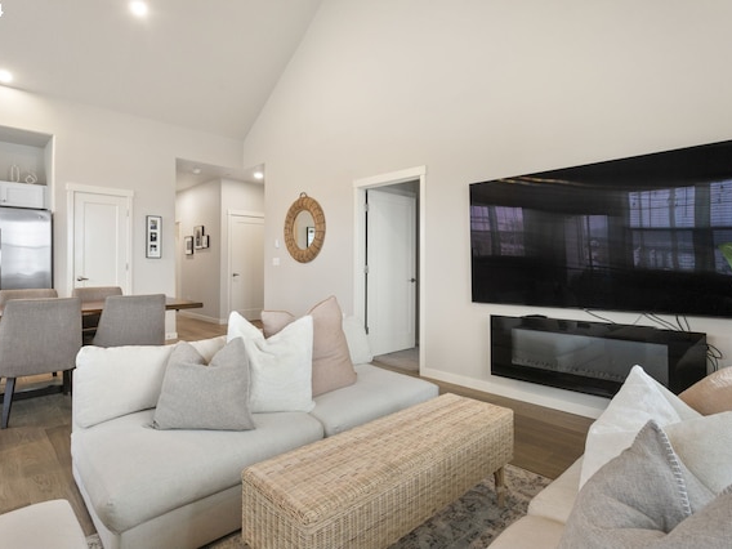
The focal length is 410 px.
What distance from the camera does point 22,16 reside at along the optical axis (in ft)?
13.2

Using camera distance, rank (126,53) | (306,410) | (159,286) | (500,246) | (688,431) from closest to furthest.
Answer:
(688,431) → (306,410) → (500,246) → (126,53) → (159,286)

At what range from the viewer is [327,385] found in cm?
230

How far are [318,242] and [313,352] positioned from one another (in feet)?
9.77

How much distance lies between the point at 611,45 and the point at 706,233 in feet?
4.77

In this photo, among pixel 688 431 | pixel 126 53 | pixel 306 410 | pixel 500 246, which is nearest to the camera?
pixel 688 431

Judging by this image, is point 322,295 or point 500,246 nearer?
point 500,246

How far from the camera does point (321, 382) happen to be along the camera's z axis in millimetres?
2282

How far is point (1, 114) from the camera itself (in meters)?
4.63

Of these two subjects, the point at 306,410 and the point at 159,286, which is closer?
the point at 306,410

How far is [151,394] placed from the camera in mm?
1895

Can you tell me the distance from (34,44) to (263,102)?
268 cm

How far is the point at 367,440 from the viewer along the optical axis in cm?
161

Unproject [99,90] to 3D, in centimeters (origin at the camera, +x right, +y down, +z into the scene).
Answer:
(-335, -231, 503)

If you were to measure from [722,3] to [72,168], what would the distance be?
21.0 feet

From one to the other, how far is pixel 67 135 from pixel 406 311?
191 inches

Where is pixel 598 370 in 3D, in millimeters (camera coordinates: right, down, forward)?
(1643, 680, 2910)

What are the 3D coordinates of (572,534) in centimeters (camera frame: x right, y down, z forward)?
(34, 42, 67)

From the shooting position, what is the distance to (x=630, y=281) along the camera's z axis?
279cm

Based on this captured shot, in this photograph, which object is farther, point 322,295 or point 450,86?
point 322,295

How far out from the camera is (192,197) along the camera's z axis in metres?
8.28

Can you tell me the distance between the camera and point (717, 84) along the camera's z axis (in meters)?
2.53

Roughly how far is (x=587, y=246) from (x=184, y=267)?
7.80 m
